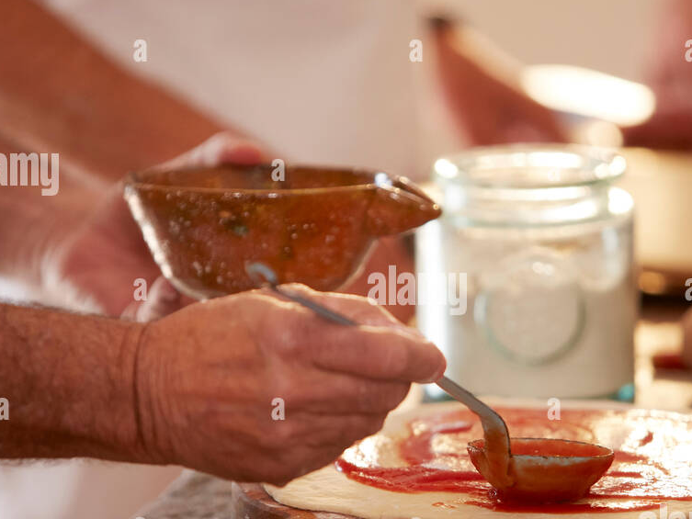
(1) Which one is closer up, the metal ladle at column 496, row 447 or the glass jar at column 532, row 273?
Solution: the metal ladle
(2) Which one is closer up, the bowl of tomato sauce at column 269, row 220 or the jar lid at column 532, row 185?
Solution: the bowl of tomato sauce
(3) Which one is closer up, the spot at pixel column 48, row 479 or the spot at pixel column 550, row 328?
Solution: the spot at pixel column 550, row 328
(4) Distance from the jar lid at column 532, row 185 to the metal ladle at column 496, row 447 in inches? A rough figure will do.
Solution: 8 inches
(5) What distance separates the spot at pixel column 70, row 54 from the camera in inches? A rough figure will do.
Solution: 50 inches
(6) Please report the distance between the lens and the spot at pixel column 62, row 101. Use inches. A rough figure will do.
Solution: 51 inches
